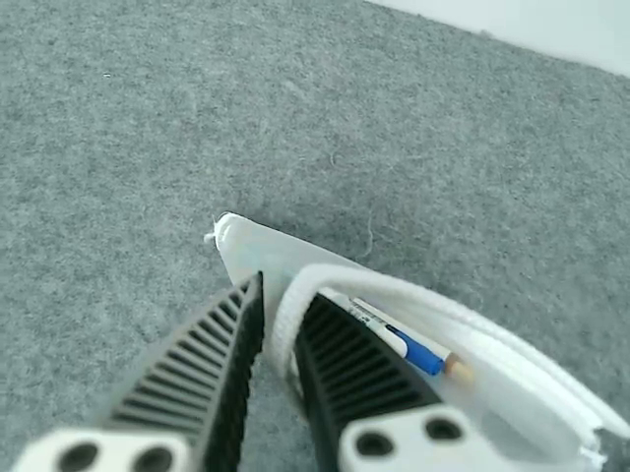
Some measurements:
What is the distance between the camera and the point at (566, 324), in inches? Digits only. 12.8
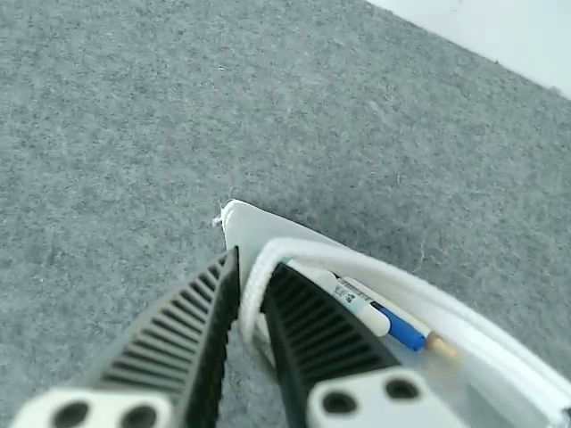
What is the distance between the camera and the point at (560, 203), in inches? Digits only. 13.4
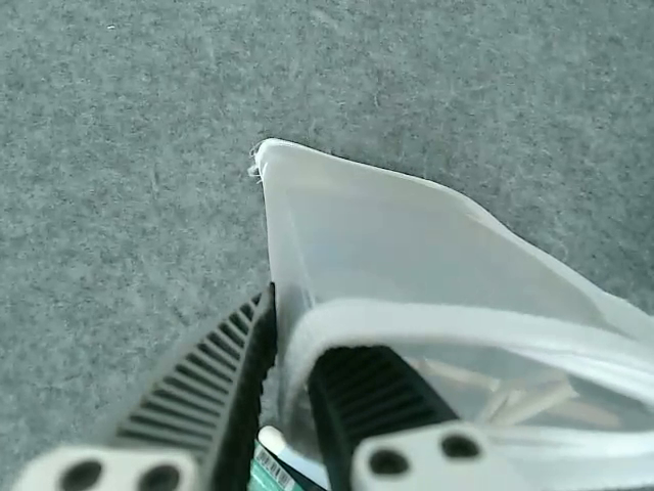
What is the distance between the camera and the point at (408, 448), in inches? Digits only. 2.8
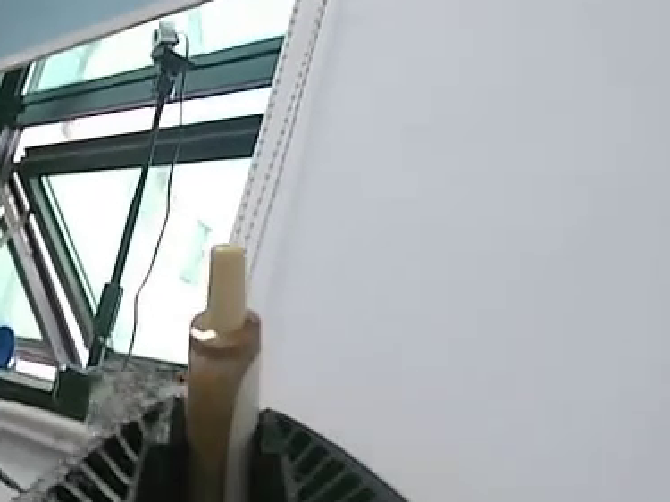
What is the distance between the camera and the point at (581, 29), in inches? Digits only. 24.3
